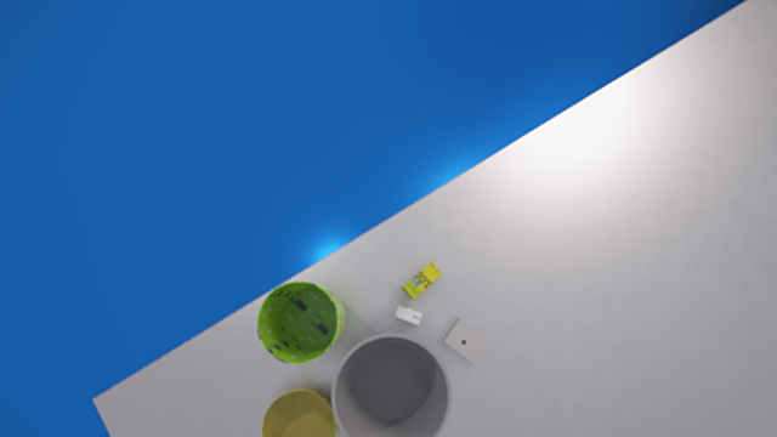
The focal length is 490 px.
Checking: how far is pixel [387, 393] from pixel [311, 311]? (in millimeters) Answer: About 180 millimetres.
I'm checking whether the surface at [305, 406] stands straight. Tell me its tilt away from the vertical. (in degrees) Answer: About 90 deg.
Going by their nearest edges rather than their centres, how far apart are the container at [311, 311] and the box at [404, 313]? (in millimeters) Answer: About 80 millimetres.
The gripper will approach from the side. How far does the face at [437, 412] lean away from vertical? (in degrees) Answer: About 7 deg.
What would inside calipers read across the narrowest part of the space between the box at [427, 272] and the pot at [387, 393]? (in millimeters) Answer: About 53 millimetres.
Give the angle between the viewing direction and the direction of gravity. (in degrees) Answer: About 10 deg.
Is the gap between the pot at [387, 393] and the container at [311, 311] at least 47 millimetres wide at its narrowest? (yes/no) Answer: No.
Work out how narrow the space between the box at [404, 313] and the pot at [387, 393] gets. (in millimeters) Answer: About 24 millimetres.
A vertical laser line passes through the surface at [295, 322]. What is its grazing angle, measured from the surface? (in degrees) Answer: About 90 deg.
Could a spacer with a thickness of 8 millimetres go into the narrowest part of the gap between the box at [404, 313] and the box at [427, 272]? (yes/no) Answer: Yes.
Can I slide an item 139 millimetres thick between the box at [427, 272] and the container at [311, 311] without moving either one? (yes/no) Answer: No.
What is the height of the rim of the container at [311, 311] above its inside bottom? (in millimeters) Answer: About 132 millimetres.
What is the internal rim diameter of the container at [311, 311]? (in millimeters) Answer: About 109 millimetres.
